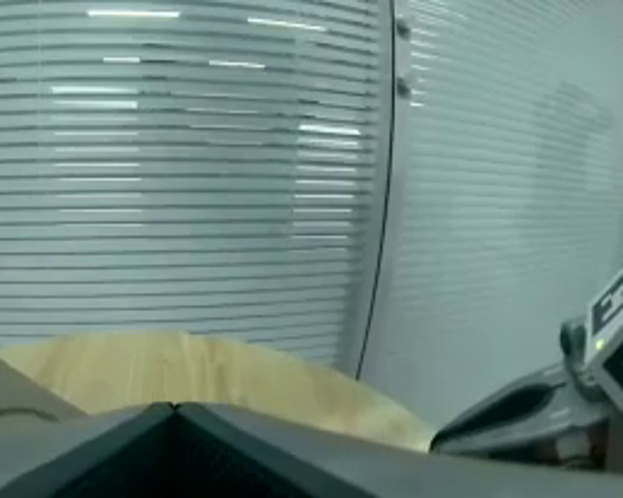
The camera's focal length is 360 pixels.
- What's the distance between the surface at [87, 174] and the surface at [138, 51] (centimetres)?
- ~18.9 centimetres
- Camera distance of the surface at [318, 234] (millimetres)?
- 622 millimetres from the camera.
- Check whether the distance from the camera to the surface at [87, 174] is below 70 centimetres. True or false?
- True.
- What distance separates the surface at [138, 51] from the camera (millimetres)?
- About 411 millimetres from the camera.
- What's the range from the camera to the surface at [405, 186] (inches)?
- Estimated at 27.0 inches.
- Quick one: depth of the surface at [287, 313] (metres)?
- The depth is 0.635 metres.
